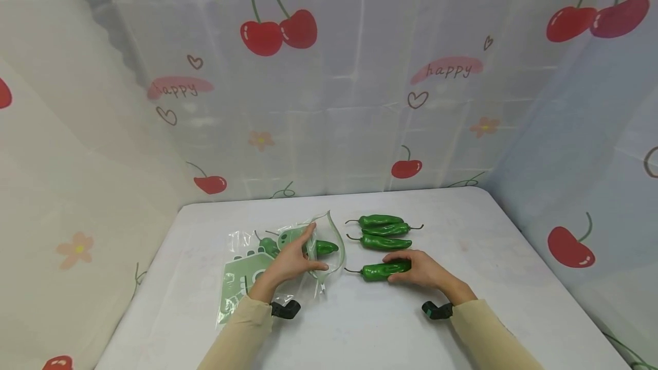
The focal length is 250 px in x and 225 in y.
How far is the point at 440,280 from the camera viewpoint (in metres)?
0.496

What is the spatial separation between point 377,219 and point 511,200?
1.332 ft

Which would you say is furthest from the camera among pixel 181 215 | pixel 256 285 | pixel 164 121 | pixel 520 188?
pixel 181 215

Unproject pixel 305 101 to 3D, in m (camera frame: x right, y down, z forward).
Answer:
(-0.051, -0.221, 0.585)

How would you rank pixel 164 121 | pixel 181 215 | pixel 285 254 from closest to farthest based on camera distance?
pixel 285 254, pixel 164 121, pixel 181 215

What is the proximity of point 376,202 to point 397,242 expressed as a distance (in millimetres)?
195

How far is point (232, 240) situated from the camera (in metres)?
0.682

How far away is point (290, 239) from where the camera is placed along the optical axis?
63.2 centimetres

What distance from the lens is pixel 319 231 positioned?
70.2cm

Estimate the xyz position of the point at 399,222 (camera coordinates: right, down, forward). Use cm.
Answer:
(20.2, 11.8, 68.6)

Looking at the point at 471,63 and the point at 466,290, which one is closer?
the point at 466,290

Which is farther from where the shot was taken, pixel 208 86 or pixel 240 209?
pixel 240 209

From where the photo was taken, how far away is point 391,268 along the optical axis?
57.9 cm

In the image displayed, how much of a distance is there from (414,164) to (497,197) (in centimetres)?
28.5

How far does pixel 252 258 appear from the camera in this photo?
63.4 cm

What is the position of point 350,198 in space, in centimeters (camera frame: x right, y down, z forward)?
(8.0, 4.9, 81.6)

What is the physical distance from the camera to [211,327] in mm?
517

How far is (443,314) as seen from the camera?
1.556 feet

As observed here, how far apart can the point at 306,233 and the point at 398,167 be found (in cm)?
37.8

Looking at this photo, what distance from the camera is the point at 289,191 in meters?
0.811

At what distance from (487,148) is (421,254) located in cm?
42.8

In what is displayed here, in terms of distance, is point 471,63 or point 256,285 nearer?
point 256,285

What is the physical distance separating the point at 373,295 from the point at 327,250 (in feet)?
0.511
